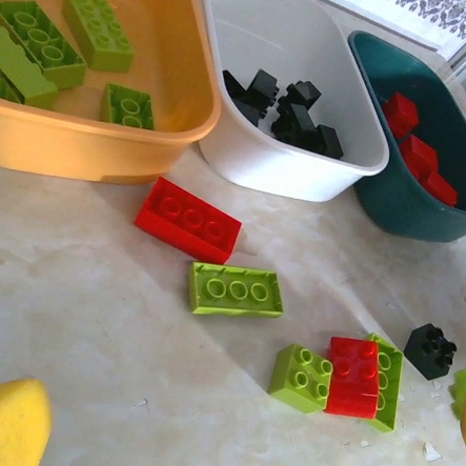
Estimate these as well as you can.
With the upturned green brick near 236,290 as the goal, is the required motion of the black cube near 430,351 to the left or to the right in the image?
Left
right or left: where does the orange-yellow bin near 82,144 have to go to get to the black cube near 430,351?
Right
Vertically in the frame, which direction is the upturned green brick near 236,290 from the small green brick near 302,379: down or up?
Up
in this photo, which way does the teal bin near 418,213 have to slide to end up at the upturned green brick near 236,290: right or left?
Left
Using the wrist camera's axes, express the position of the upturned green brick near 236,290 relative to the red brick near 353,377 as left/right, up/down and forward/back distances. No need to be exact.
Left: 3 inches, then up: 2 inches, then forward: 0 inches
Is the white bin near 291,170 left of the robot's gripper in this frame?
Nope
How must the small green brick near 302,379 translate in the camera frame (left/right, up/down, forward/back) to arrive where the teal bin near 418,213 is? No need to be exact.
Right: 5 inches, then up: 4 inches, then forward: 5 inches
